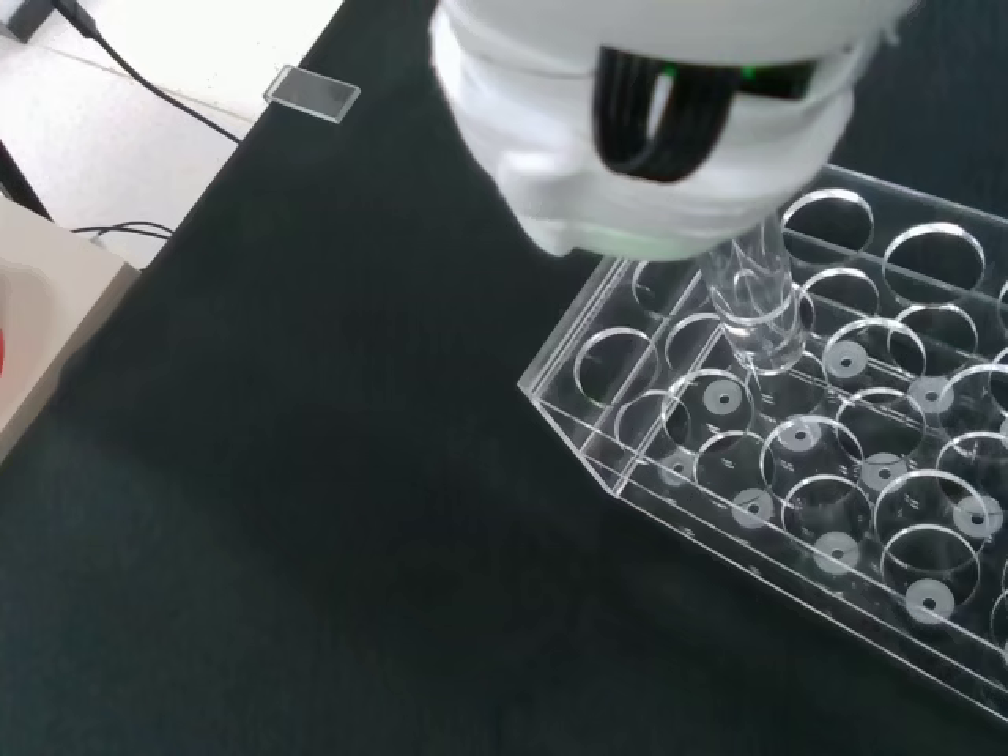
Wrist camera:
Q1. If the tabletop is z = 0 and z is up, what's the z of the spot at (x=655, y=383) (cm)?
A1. 2.4 cm

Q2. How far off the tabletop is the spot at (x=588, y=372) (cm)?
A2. 5.4 cm

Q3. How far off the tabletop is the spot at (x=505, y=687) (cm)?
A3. 0.0 cm

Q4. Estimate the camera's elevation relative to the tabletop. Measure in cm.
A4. 25.8 cm

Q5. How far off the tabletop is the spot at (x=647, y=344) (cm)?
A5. 4.1 cm

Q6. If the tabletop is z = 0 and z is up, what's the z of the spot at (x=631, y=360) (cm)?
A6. 4.1 cm

